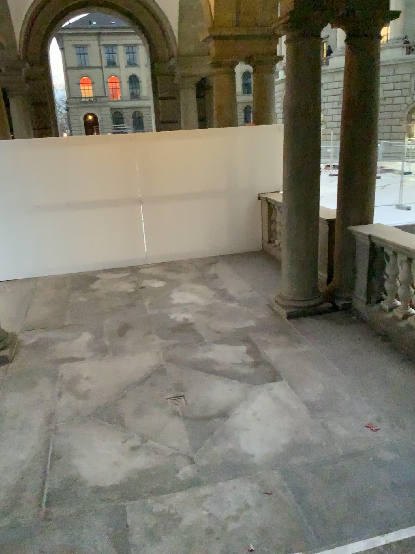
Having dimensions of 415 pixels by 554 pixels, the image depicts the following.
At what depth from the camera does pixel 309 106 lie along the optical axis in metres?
4.73

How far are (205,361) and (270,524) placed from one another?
1978 mm

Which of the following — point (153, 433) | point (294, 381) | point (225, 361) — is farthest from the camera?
point (225, 361)

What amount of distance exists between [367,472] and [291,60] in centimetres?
385

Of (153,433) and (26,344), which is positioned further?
(26,344)

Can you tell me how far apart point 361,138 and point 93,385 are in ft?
12.2

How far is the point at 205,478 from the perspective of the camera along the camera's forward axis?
297cm

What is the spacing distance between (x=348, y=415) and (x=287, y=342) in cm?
131

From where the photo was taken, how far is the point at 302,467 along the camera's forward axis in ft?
9.86

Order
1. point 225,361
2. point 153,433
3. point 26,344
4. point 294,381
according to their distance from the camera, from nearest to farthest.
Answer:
point 153,433 → point 294,381 → point 225,361 → point 26,344

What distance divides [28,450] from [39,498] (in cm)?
52

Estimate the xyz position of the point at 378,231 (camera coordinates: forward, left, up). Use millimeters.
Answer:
(4825, -1800, 475)

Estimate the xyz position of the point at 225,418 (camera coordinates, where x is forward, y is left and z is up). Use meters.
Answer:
(3.58, -0.14, -1.09)

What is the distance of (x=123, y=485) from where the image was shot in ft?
9.69

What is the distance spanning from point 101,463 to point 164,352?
1.64m

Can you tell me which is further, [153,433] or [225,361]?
[225,361]

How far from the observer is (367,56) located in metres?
4.71

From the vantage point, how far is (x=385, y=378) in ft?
13.0

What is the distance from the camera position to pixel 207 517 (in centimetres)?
268

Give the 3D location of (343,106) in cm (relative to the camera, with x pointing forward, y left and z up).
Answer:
(491, -147, 183)

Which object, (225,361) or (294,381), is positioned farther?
(225,361)

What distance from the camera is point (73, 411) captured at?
376cm

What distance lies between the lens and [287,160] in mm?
4927
